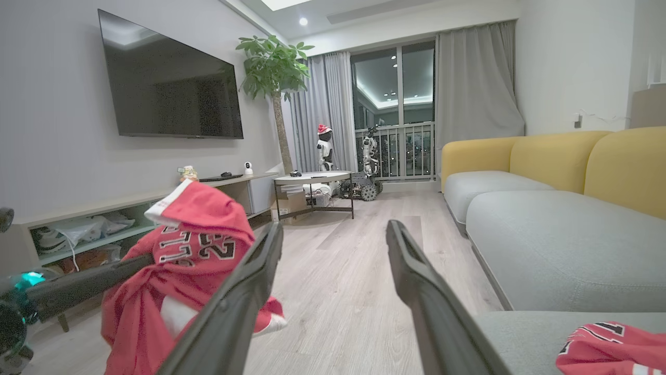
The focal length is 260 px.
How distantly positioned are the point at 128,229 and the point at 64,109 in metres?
0.738

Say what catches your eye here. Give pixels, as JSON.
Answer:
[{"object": "red jersey", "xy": [192, 244]}]

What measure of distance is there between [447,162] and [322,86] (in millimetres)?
2149

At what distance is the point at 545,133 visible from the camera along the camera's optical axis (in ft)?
8.187

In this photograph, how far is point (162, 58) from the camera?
185.1cm

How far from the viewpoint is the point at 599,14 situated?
1669 millimetres

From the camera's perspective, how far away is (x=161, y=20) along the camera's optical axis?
6.359 feet

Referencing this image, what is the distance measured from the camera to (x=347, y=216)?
2697mm

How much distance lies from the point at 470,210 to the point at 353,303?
0.947 metres

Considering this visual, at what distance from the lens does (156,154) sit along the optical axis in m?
1.880

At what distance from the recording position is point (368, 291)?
1246 millimetres

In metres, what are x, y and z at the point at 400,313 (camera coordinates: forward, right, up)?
(1.057, 0.274, -0.504)

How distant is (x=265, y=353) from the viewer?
2.944 ft

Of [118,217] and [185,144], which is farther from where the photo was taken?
[185,144]

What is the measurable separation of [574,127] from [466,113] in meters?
1.465

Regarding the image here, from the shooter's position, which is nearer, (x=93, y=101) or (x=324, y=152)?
(x=93, y=101)

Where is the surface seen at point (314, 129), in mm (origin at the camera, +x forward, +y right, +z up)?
(3954, -277, 889)

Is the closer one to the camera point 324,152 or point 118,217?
point 118,217
